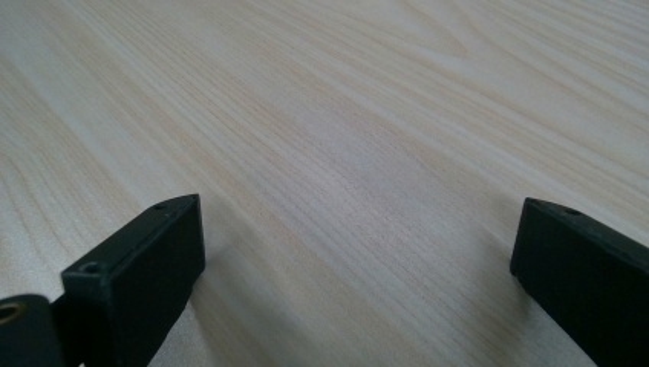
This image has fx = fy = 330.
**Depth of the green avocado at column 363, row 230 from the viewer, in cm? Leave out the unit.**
Not in the image

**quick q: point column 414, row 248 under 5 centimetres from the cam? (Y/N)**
N

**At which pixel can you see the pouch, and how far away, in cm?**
Not in frame

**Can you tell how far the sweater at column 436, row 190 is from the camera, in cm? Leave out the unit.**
Can't see any sweater

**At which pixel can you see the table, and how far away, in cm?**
column 345, row 115, 13 centimetres

